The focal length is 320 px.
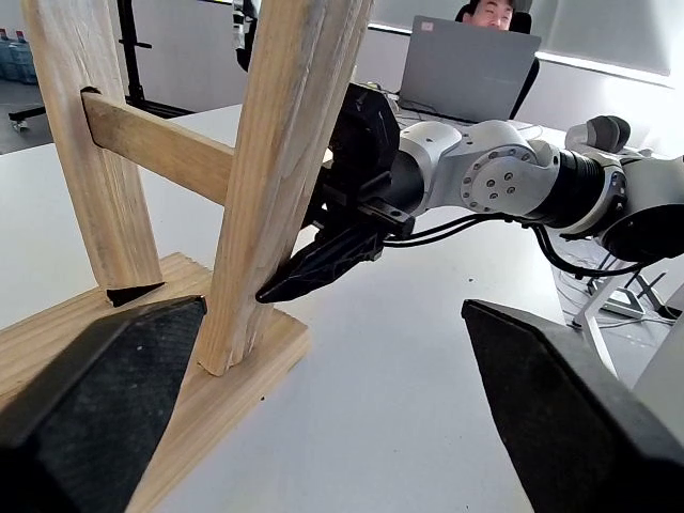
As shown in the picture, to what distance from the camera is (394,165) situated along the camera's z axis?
8.73 inches

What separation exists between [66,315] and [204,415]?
130mm

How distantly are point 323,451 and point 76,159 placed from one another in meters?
0.210

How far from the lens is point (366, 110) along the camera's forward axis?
0.526 ft

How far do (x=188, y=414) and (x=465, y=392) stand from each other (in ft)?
0.596

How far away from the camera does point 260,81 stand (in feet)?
0.366

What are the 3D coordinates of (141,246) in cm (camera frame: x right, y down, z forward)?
(-13.6, -2.2, 21.9)

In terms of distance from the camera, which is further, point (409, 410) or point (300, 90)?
point (409, 410)

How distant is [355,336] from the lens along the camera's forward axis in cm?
25.9

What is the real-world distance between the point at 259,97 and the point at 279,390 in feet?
0.557

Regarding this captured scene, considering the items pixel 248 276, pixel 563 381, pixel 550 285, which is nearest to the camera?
pixel 563 381

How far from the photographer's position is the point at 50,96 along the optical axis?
15.4cm

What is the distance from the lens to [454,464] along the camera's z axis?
0.194 metres

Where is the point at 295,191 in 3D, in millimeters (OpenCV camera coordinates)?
(-21, -39, 143)

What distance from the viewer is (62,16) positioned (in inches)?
5.49

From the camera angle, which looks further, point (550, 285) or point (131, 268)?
point (550, 285)

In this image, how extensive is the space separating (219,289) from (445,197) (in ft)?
0.603

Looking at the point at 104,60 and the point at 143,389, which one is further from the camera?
the point at 104,60

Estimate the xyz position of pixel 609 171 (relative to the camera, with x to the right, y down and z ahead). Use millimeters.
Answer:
(203, -82, 246)

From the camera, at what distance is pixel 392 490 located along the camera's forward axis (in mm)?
178

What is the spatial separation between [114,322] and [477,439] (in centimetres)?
21.5

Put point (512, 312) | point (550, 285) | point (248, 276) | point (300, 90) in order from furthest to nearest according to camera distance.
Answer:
point (550, 285), point (248, 276), point (300, 90), point (512, 312)

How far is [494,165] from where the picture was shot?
0.774 ft
